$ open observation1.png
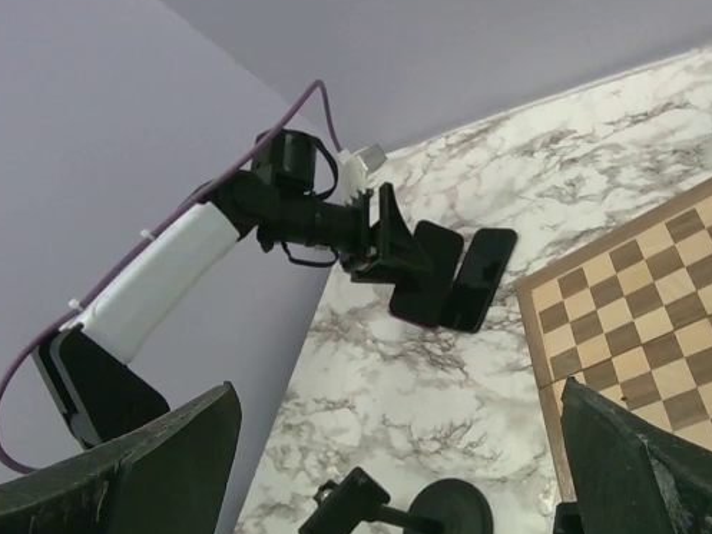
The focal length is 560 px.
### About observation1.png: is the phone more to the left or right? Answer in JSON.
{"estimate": "right"}

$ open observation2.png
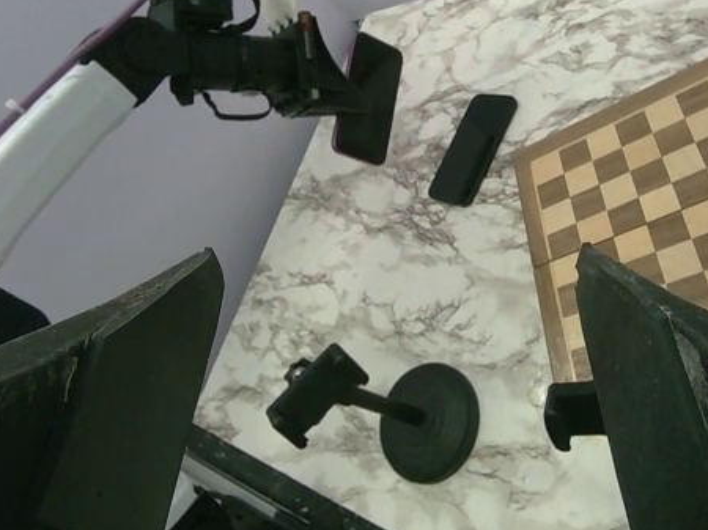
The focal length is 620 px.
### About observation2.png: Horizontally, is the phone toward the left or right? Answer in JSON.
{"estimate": "right"}

